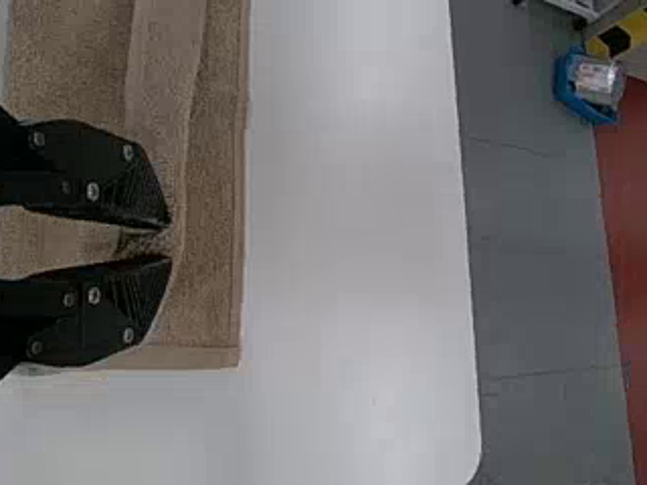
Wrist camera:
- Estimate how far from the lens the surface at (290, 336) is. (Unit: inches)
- 13.0in
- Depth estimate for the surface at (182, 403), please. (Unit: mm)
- 293mm
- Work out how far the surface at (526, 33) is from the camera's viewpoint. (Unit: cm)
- 179.4cm
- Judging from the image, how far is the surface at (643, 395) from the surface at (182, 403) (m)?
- 2.085m
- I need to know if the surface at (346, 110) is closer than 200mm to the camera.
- no
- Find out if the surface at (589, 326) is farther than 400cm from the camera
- no
